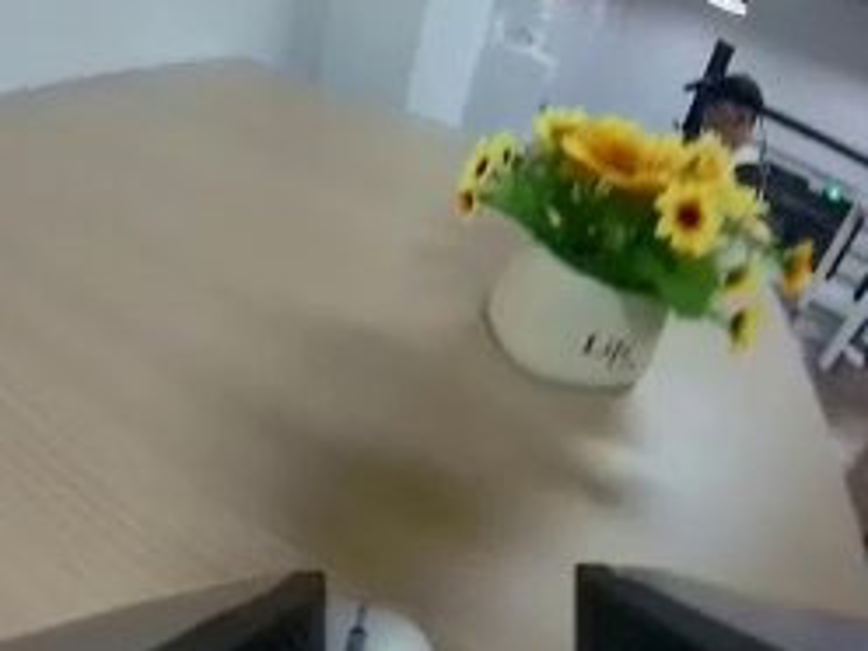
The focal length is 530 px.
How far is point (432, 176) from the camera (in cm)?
61.1
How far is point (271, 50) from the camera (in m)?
1.00
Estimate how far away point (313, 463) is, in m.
0.25
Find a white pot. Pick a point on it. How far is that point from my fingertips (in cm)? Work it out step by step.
Where the fingertips would meet: at (464, 567), depth ≈ 11.0 cm
White pot: at (565, 327), depth ≈ 33.5 cm
Forward = object depth − fingertip depth = 33.5 − 11.0 = 22.5 cm
Right of the fingertips ≈ 8.0 cm
Down from the fingertips ≈ -5.2 cm
Straight-line distance = √(forward² + right² + down²) = √(22.5² + 8.0² + (-5.2)²) = 24.4 cm
